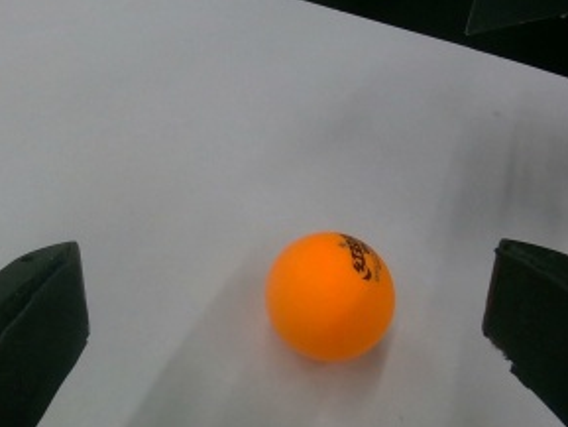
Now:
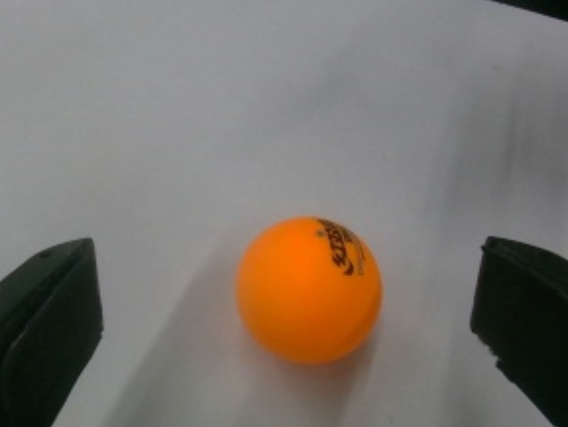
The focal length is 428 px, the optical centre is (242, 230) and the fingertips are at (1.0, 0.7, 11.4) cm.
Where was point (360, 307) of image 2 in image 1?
[377, 309]
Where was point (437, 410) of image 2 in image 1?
[446, 411]
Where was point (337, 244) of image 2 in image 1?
[357, 254]
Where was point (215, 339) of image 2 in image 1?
[241, 340]
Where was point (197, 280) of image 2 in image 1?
[225, 288]
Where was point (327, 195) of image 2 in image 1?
[344, 218]
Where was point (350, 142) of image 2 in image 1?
[365, 173]
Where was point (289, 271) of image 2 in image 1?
[315, 274]
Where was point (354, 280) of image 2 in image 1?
[372, 285]
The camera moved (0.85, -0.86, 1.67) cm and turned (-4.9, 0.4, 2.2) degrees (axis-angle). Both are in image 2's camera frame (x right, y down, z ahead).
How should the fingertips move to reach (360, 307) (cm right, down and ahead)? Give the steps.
Same point in image 1: (377, 309)
Lens distortion: small
With the camera's turn undone = (377, 309) rotated by (4.9, -0.4, -2.2) degrees = (374, 266)
Disparity in y = 266 - 307 = -41 px
Pixels from centre = 266 - 230 = 36 px
Depth = (focal length * move down - pixels from centre * move ahead) / disparity = (428 * (-0.86) - 36 * 1.67) / (-41) = (-368.08 - 60.12) / (-41) = -428.2 / (-41) = 10.4 cm
Right of the camera = (x - centre x) * depth / focal length = (360 - 242) * 10.4 / 428 = 2.9 cm
Down from the camera = (y - centre y) * depth / focal length = (307 - 230) * 10.4 / 428 = 1.9 cm
From the fingertips = (right, down, depth) - fingertips = (2.9, 1.9, 10.4) - (1.0, 0.7, 11.4) = (1.9, 1.2, -1.0) cm
Between the fingers? yes
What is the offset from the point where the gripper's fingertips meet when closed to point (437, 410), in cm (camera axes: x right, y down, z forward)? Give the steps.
Same point in image 1: (446, 411)
Lens distortion: small
With the camera's turn undone = (446, 411) rotated by (4.9, -0.4, -2.2) degrees = (442, 361)
Disparity in y = 361 - 410 = -49 px
Pixels from centre = 361 - 230 = 131 px
Depth = (focal length * move down - pixels from centre * move ahead) / disparity = (428 * (-0.86) - 131 * 1.67) / (-49) = (-368.08 - 218.77) / (-49) = -586.85 / (-49) = 12.0 cm
Right of the camera = (x - centre x) * depth / focal length = (437 - 242) * 12.0 / 428 = 5.5 cm
Down from the camera = (y - centre y) * depth / focal length = (410 - 230) * 12.0 / 428 = 5.0 cm
From the fingertips = (right, down, depth) - fingertips = (5.5, 5.0, 12.0) - (1.0, 0.7, 11.4) = (4.5, 4.3, 0.6) cm
Between the fingers? no
